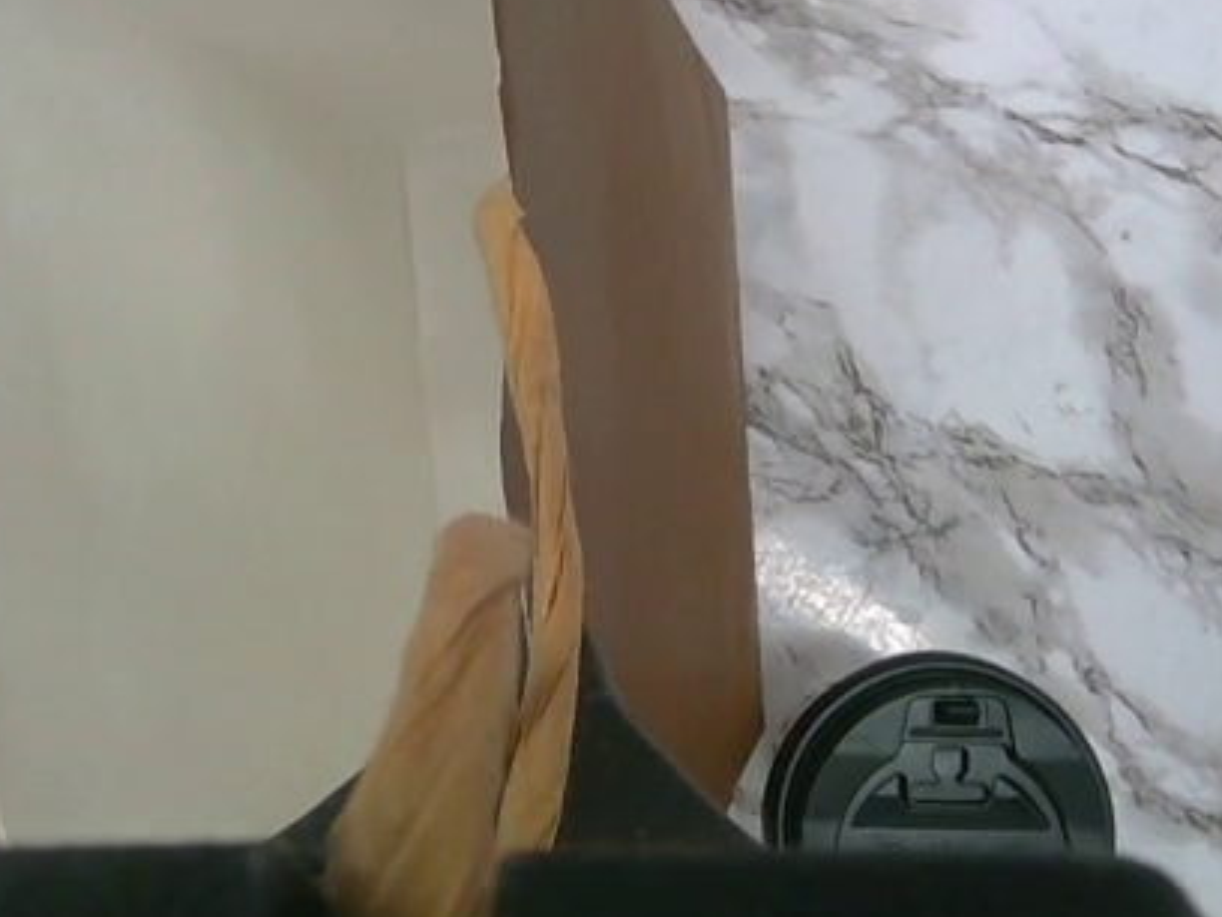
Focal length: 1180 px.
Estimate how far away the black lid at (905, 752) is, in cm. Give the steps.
Physical size ~ 7.8 cm
Opposite edges: (780, 752), (1091, 752)
Size in pixels = 1091 - 780 = 311 px
Distance from the camera = focal length * physical size / size in pixels = 1180 * 7.8 / 311 = 29.6 cm
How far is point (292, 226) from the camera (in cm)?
17.6
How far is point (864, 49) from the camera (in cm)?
43.8
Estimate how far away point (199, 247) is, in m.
0.173
